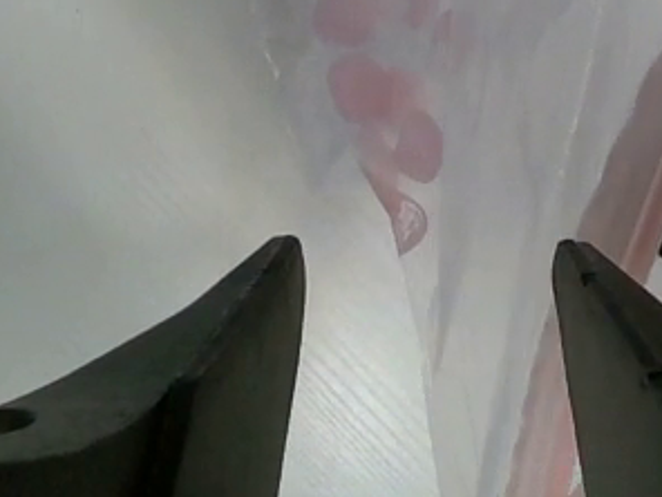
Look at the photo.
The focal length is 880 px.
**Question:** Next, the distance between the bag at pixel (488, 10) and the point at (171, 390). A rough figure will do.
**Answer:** 34 cm.

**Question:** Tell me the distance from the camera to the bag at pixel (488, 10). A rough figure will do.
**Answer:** 39 cm.

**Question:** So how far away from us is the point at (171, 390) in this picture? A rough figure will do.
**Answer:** 9 cm.

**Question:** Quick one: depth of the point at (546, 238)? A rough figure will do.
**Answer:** 40 cm.

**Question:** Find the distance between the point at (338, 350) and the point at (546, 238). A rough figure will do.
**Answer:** 11 cm.

